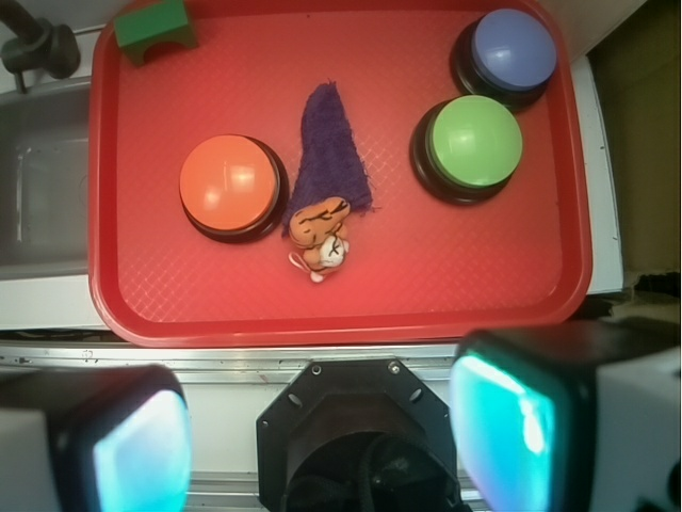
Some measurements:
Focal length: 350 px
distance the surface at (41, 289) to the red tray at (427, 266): 13.0 inches
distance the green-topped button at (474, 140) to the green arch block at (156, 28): 10.7 inches
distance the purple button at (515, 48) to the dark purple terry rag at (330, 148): 6.6 inches
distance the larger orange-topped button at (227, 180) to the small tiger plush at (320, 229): 3.1 inches
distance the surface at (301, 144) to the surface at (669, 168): 12.1 inches
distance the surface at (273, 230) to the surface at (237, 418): 6.1 inches
